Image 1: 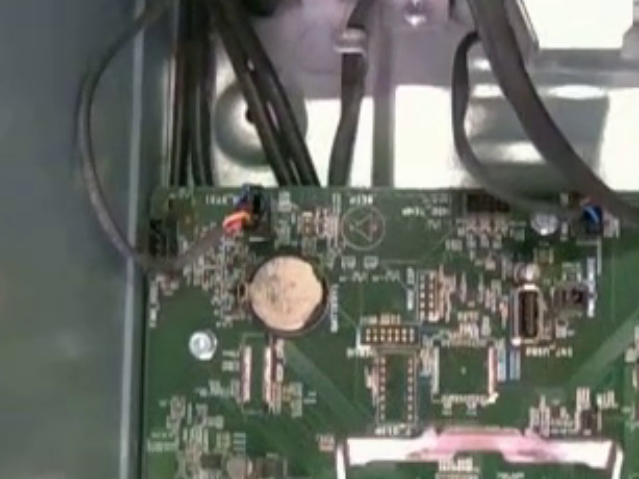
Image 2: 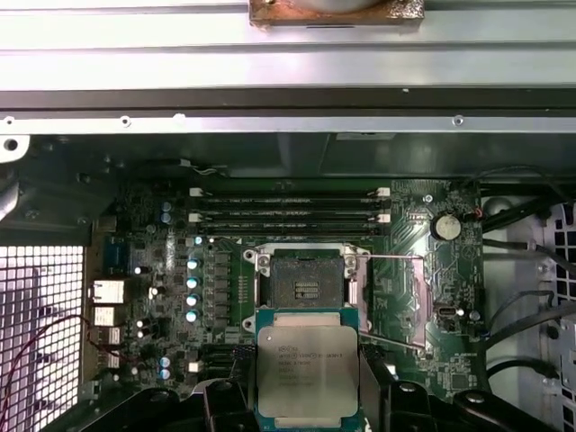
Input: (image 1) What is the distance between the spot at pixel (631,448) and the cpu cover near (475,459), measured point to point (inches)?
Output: 1.7
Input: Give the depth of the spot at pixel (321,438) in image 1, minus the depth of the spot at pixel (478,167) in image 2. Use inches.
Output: -1.3
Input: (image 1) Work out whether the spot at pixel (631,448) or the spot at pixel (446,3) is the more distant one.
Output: spot at pixel (446,3)
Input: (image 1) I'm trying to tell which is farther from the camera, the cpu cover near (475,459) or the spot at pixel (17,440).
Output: cpu cover near (475,459)
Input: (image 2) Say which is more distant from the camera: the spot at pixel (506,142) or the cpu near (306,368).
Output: spot at pixel (506,142)
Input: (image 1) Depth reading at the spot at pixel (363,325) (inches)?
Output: 9.0
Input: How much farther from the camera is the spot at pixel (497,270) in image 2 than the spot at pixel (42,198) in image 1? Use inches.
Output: 4.5
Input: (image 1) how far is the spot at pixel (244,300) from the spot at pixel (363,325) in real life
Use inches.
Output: 1.3
